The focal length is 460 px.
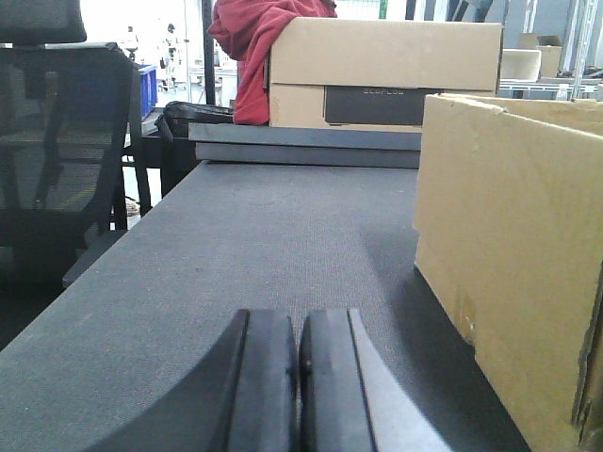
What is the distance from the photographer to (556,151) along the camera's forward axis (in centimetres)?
25.1

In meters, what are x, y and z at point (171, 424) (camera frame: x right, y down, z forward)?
(-0.017, 0.031, 0.067)

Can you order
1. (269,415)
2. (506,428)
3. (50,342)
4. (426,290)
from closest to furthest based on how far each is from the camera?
(269,415) < (506,428) < (50,342) < (426,290)

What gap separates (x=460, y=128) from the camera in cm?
38.2

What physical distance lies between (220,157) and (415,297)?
1.962 feet

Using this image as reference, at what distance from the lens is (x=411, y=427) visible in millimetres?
67

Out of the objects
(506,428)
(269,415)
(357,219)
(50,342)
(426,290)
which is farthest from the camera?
(357,219)

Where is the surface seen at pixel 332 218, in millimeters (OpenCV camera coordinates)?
(61, 19, 685)

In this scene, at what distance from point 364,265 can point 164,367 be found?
262mm

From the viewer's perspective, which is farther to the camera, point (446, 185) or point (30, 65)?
point (30, 65)

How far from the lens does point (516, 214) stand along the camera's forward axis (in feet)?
0.967

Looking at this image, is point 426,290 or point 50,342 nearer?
point 50,342

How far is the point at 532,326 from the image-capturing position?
0.922ft

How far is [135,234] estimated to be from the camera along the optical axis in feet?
2.014

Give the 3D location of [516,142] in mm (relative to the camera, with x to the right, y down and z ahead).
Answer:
(141, -40, 293)

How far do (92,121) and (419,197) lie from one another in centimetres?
78.9

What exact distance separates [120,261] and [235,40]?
0.589 metres

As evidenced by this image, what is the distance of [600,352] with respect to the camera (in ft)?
0.727

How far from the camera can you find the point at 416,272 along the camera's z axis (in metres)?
0.522

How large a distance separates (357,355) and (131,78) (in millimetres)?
1081

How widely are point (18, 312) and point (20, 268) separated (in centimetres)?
11.8

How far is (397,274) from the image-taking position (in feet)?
1.695

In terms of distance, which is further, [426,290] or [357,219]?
[357,219]
